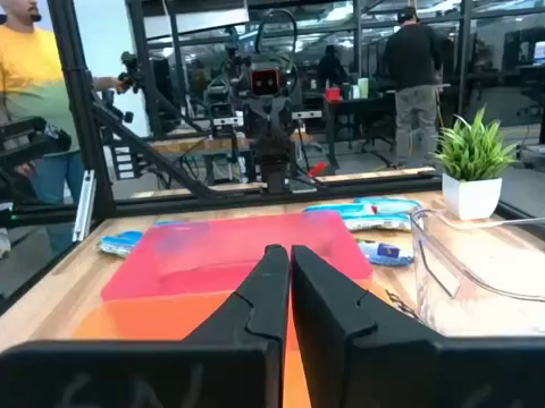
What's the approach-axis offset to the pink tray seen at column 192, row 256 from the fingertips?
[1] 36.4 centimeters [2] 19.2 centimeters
[1] 36.4 centimeters

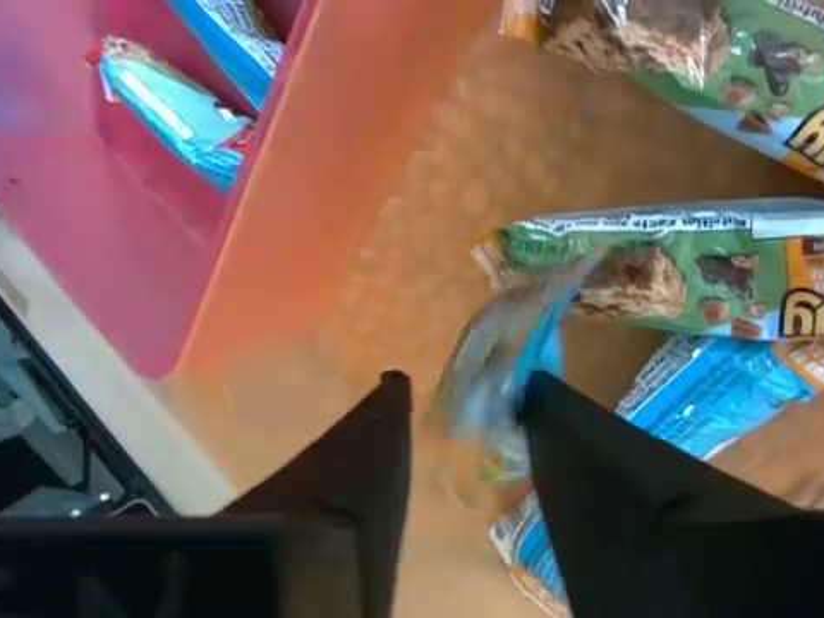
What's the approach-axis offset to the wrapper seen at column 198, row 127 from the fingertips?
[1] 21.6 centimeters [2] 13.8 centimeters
[2] 13.8 centimeters

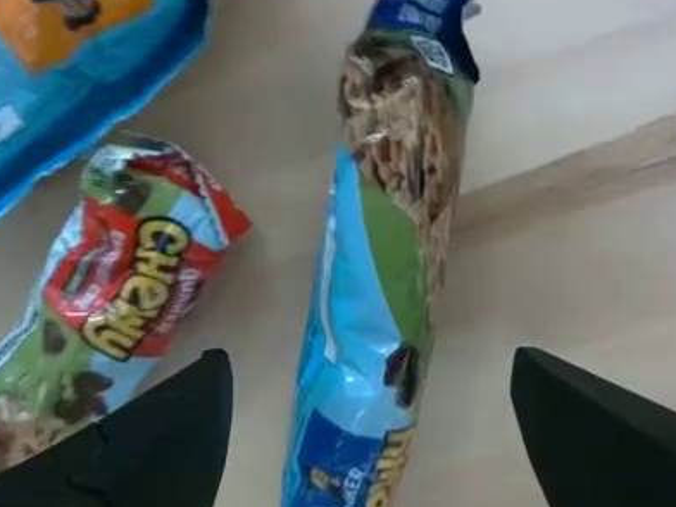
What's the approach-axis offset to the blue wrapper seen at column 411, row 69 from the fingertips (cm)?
0.5 centimeters

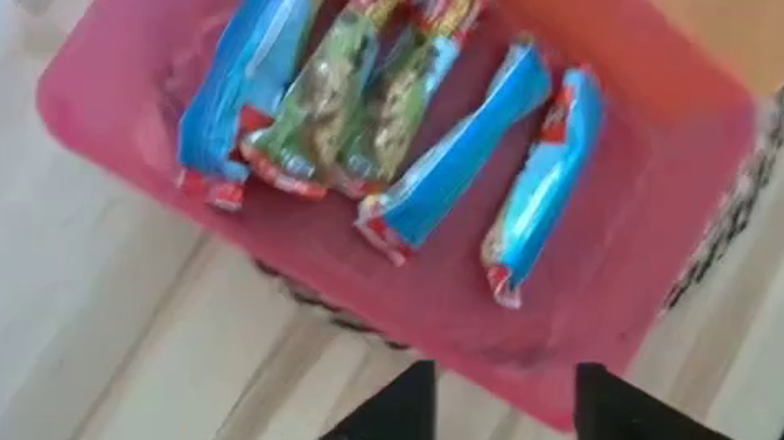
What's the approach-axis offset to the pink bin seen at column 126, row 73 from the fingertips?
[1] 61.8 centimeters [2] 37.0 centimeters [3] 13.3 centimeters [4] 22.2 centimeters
[3] 13.3 centimeters

